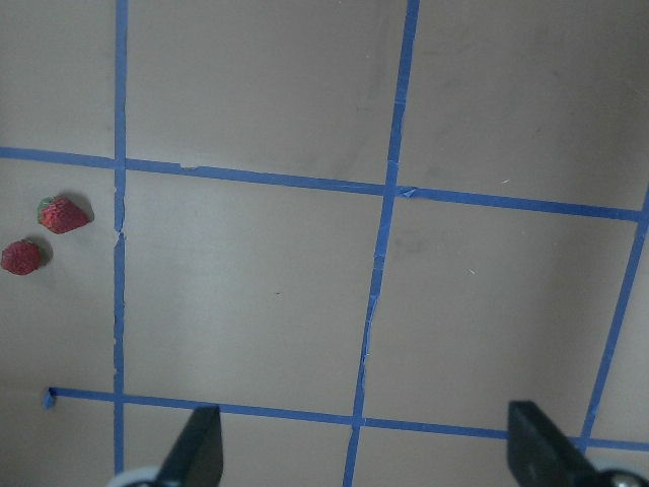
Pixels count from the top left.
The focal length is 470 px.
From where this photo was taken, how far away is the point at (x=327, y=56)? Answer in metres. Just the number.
0.396
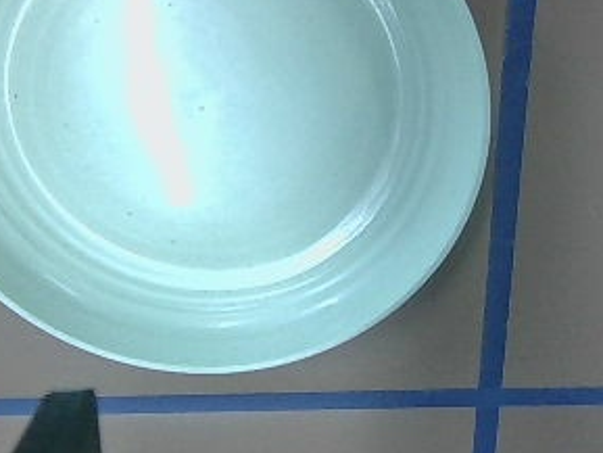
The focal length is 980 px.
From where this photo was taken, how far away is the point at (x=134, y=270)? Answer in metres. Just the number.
0.368
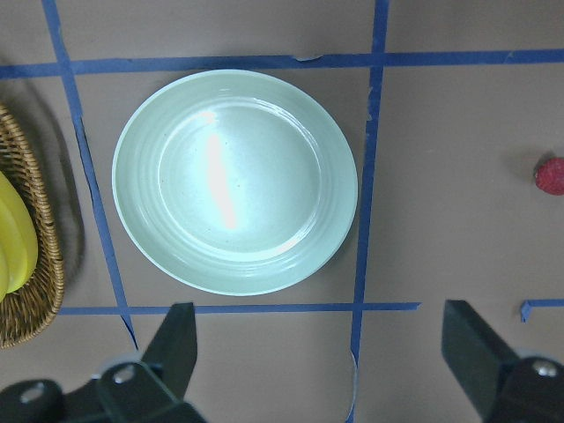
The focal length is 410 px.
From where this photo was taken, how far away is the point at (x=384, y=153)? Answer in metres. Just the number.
0.341
